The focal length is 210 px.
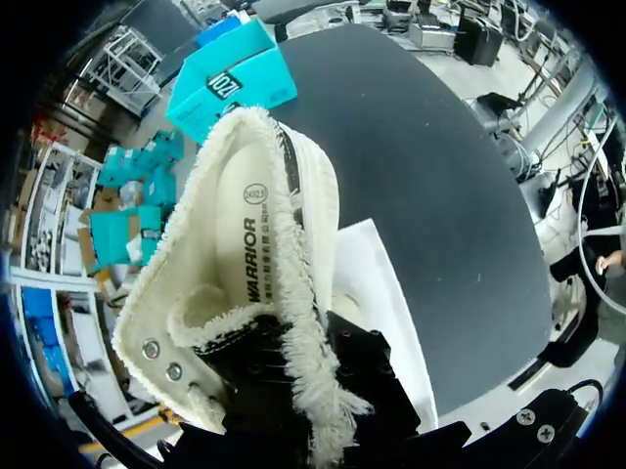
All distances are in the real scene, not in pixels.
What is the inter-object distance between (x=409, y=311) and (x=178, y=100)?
2.277ft

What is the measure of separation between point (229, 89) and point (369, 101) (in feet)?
0.994

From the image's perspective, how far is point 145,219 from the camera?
94.5cm

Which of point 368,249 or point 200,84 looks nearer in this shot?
point 368,249

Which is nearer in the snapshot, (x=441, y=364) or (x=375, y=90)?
(x=441, y=364)

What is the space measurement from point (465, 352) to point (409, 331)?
12.9 cm

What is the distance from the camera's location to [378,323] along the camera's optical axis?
12.04 inches

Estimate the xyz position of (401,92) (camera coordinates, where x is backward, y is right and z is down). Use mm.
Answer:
(-357, 191, -341)

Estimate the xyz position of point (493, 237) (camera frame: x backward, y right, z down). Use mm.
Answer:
(-279, 320, -5)

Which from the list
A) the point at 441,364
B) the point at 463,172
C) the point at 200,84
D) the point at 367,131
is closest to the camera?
the point at 441,364

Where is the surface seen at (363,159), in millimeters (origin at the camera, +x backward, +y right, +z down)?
(-356, 83, -149)

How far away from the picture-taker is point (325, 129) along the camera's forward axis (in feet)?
1.260

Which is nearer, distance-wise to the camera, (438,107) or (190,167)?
(438,107)

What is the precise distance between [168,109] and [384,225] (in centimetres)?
52.9

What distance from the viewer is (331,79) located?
0.405 m

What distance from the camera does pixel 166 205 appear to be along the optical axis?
122.5cm

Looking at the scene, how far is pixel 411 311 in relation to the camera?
30.0cm

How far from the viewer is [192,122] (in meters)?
0.354

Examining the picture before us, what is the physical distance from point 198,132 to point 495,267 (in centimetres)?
69.8

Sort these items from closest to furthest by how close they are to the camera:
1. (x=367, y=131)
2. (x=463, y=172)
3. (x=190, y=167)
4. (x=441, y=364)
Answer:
(x=441, y=364) < (x=463, y=172) < (x=367, y=131) < (x=190, y=167)

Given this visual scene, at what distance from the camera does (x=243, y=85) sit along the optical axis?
1.052ft

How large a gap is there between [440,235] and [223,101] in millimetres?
507

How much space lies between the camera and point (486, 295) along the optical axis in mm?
268
